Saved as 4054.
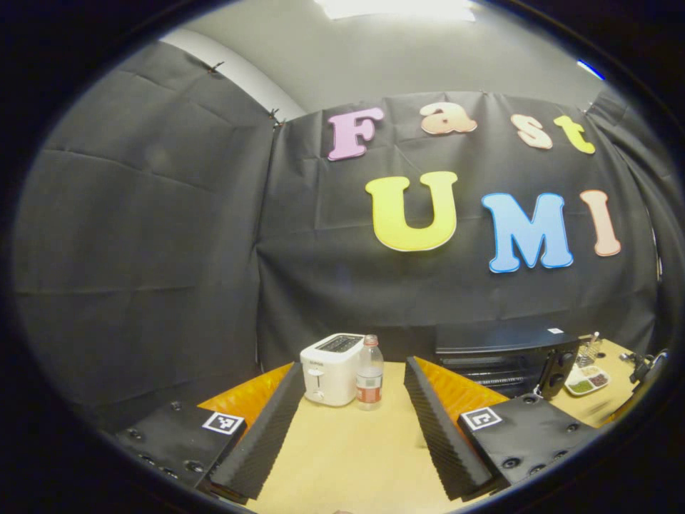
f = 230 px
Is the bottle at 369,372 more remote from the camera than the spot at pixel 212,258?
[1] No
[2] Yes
1
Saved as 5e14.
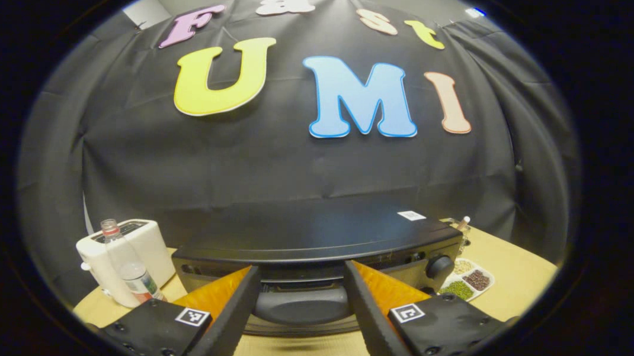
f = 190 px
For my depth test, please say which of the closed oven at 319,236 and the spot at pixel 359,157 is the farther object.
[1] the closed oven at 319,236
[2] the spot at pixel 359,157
2
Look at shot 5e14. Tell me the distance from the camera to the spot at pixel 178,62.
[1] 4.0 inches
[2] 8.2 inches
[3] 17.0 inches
3
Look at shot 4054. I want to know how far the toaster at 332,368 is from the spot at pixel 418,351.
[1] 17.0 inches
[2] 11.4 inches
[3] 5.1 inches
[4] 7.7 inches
1
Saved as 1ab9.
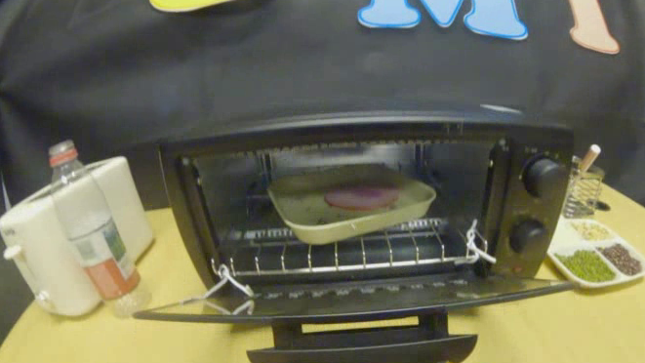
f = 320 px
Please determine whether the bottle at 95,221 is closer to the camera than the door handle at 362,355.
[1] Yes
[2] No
2
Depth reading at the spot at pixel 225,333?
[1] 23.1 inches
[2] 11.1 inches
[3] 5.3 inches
2
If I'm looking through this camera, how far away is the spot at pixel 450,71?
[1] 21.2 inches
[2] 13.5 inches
1
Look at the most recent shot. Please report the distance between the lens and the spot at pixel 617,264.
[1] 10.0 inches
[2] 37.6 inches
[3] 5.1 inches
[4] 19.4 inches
1
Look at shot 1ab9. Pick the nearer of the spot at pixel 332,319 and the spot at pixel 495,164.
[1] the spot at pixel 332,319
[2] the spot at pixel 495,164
1
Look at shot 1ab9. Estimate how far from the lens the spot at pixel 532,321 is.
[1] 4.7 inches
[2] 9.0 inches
2
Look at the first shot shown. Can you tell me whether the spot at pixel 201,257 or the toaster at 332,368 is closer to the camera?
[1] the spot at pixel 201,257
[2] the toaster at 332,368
2
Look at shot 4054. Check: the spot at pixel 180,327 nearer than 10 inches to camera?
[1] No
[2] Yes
1
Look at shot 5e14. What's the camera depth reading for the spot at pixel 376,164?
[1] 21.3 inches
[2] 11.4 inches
1
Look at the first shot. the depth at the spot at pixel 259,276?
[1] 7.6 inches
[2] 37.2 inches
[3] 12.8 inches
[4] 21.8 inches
2
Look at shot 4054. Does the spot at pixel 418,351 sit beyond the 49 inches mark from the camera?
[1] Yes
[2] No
2
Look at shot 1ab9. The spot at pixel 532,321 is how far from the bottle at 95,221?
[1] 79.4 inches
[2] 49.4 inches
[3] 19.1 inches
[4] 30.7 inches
3
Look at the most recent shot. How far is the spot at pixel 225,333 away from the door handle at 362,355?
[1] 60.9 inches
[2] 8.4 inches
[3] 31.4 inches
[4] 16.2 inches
2
